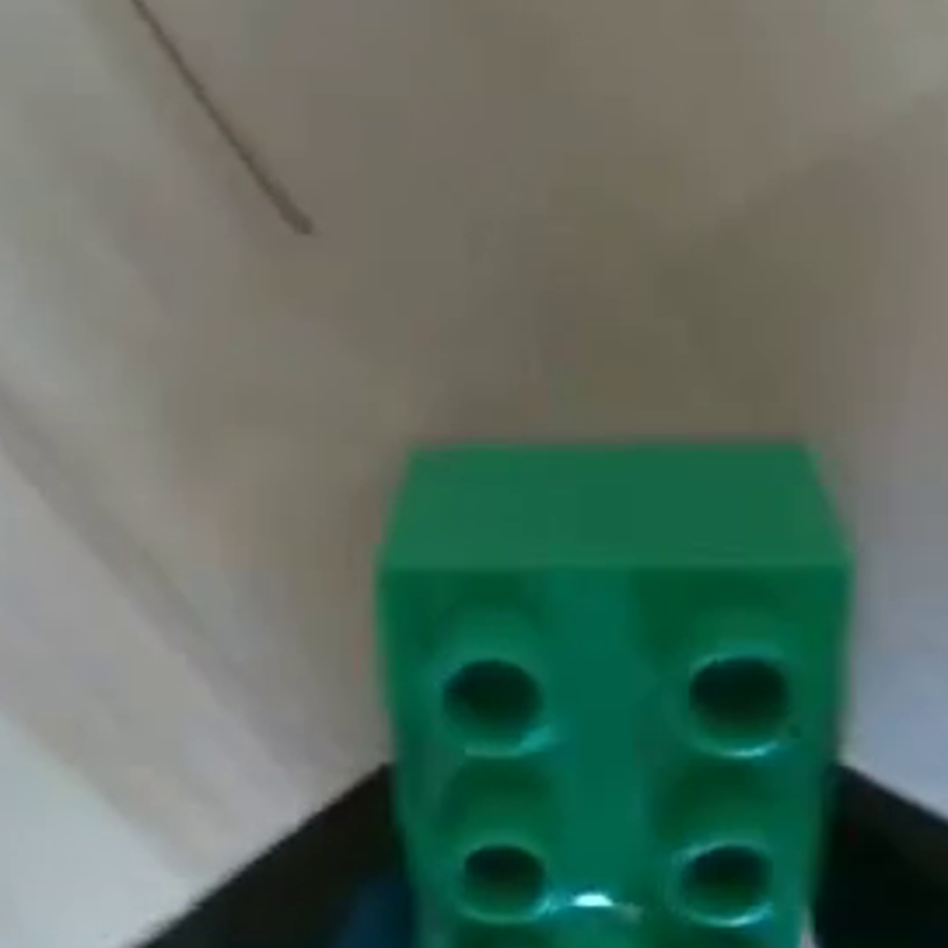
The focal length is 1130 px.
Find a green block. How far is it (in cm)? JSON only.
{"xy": [610, 575], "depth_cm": 7.5}
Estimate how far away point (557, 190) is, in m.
0.078
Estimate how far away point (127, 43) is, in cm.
7.4
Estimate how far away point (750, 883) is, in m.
0.086
